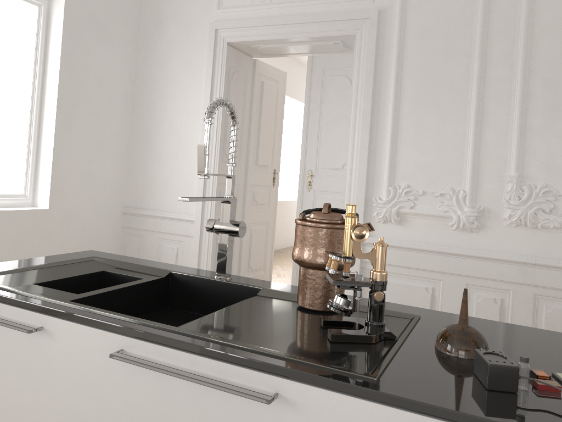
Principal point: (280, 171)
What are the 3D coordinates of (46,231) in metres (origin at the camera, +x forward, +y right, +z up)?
(4.02, -1.94, -0.49)

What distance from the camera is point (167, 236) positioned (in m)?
4.59

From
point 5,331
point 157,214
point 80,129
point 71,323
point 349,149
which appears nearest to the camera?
point 71,323

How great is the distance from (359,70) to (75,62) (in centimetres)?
242

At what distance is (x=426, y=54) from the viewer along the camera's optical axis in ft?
12.0

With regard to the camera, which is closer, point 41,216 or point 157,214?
point 41,216

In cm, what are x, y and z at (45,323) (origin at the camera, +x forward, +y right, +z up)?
(114, -55, -35)

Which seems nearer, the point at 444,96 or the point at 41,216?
the point at 444,96

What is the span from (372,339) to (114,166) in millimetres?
4067

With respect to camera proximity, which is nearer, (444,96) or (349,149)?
(444,96)

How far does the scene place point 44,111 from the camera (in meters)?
4.09

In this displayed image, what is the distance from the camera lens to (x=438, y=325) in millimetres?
1225

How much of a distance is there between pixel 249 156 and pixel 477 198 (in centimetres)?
229

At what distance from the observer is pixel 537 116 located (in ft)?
10.9

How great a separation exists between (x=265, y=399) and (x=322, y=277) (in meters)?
0.46

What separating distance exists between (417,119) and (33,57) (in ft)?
10.4

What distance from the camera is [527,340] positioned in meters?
1.15

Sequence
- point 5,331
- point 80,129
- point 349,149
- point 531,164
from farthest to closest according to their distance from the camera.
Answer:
1. point 80,129
2. point 349,149
3. point 531,164
4. point 5,331

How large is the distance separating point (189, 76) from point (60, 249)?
1.91m

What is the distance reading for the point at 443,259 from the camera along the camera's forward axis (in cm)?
353

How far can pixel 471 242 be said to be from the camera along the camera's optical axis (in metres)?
3.48

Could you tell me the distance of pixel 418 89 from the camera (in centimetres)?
368

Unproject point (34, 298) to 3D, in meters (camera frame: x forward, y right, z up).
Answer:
(1.19, -0.61, -0.31)
